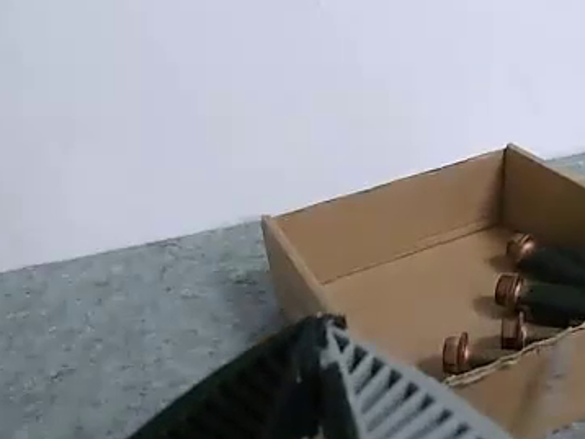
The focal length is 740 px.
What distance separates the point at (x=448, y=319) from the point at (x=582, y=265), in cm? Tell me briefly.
Roughly 7.0 centimeters.
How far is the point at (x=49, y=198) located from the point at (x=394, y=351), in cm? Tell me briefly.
I get 24.4 centimeters.
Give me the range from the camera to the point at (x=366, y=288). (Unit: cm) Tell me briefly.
It's about 39.0 centimeters away.
